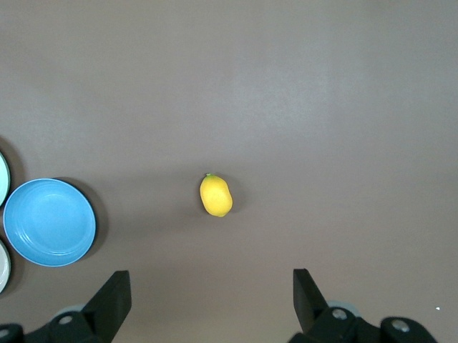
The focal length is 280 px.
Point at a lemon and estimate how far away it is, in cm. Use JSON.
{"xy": [215, 194], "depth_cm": 55.0}
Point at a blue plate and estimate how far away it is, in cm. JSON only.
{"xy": [48, 216], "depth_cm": 61.0}
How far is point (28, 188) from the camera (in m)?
0.59
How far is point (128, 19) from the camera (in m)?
0.56
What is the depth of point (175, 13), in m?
0.56
